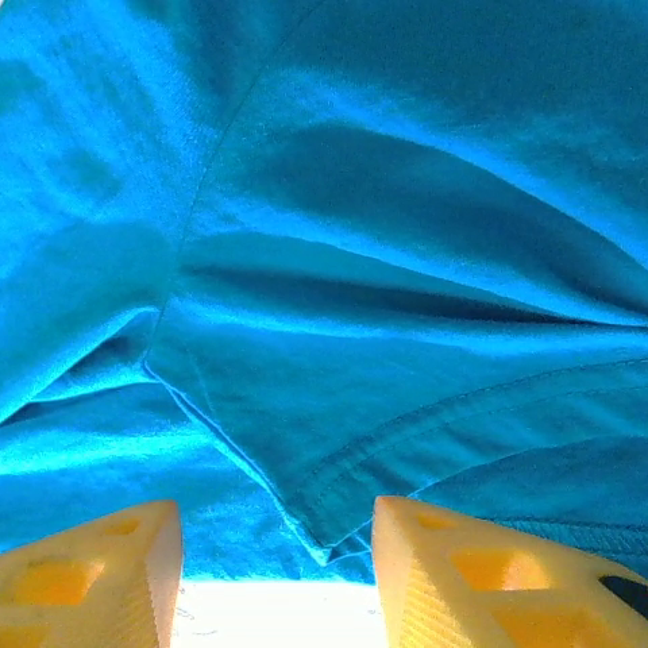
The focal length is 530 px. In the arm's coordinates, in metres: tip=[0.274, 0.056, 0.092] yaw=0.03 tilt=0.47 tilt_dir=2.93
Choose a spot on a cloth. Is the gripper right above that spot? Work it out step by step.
Cloth: pixel (272, 263)
Going straight down, the gripper lands at: (382, 372)
Offset right in the picture ≈ -0.032 m
Offset up in the picture ≈ 0.031 m
Picture right, in the arm's axes = (cos(yaw), sin(yaw)) = (cos(0.03), sin(0.03)) = (1.000, 0.030)
Picture up, in the arm's axes = (-sin(yaw), cos(yaw)) = (-0.030, 1.000)
Move = offset right × picture right + offset up × picture up = -0.032 × (1.000, 0.030) + 0.031 × (-0.030, 1.000) = (-0.033, 0.030) m
Target = tip + move = (0.274, 0.056) + (-0.033, 0.030) = (0.241, 0.086) m
Length of the move = √((-0.033)² + 0.030²) = 0.045 m
Lined up (within 0.02 m)? 0.045 ≥ 0.02, so no
